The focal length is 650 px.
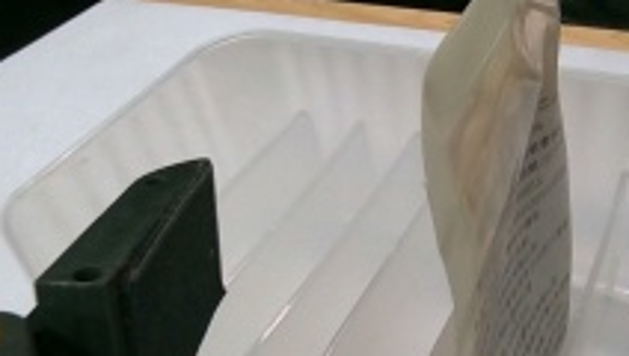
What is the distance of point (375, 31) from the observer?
44.9cm

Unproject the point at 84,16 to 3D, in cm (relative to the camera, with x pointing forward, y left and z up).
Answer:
(57.8, 19.8, 14.0)

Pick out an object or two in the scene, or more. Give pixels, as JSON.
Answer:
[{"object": "pouch", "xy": [508, 253]}]

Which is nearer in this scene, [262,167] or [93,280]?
[93,280]

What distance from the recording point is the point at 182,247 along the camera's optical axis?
83mm

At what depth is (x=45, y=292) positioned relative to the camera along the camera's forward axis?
68 millimetres

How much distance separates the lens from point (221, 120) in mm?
273

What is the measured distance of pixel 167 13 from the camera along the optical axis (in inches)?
21.52

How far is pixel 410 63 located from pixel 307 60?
45 millimetres

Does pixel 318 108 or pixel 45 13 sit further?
pixel 45 13

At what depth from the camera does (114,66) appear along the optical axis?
0.489 metres

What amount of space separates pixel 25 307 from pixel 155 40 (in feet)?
0.860

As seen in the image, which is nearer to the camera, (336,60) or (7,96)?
(336,60)

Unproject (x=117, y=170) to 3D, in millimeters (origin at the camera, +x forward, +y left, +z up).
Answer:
(240, 70, 3)

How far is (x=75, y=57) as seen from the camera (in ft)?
1.687

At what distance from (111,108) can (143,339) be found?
38.9 cm

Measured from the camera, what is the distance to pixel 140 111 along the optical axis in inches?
9.77
